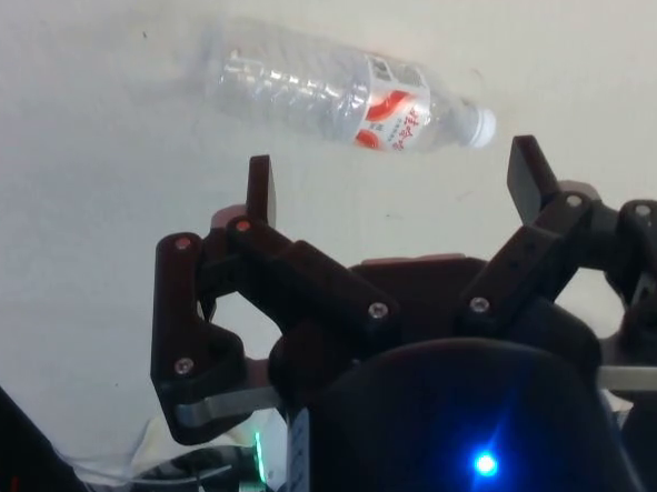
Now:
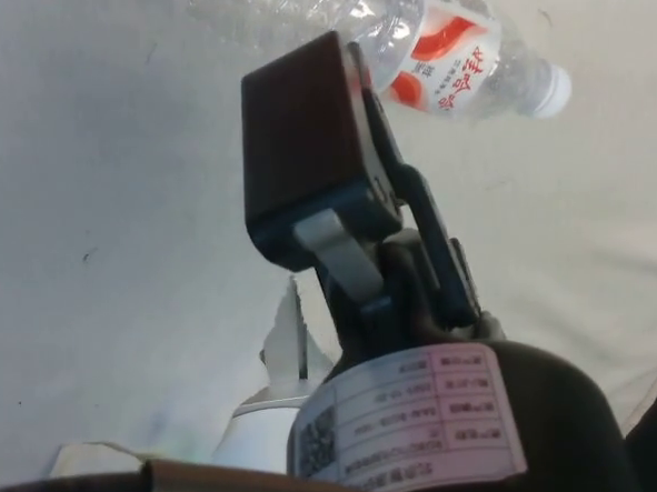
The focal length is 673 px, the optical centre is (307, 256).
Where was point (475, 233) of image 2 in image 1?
[455, 232]
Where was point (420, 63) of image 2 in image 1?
[373, 123]
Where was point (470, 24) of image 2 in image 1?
[405, 94]
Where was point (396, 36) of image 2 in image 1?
[354, 107]
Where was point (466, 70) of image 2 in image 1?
[407, 124]
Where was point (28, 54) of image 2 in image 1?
[112, 135]
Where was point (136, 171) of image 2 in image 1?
[189, 206]
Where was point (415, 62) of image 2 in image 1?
[369, 123]
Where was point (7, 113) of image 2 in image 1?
[99, 174]
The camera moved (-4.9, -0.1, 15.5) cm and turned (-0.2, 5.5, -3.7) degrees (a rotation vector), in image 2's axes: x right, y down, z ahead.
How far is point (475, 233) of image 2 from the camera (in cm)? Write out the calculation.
In image 1: (455, 232)
Lens distortion: small
Without the rotation = (455, 232) rotated by (0.2, -5.5, 3.7) degrees = (390, 237)
Shift in x = 390 − 475 = -85 px
Pixels from centre = 390 − 307 = 83 px
Depth = (focal length × move right − pixels from centre × move ahead) / shift = (673 × (-4.9) − 83 × 15.5) / (-85) = (-3297.7 − 1286.5) / (-85) = -4584.2 / (-85) = 53.9 cm
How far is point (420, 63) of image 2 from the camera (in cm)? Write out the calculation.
In image 1: (373, 123)
Lens distortion: small
Without the rotation = (373, 123) rotated by (0.2, -5.5, 3.7) degrees = (317, 124)
Shift in x = 317 − 420 = -103 px
Pixels from centre = 317 − 307 = 10 px
Depth = (focal length × move right − pixels from centre × move ahead) / shift = (673 × (-4.9) − 10 × 15.5) / (-103) = (-3297.7 − 155) / (-103) = -3452.7 / (-103) = 33.5 cm
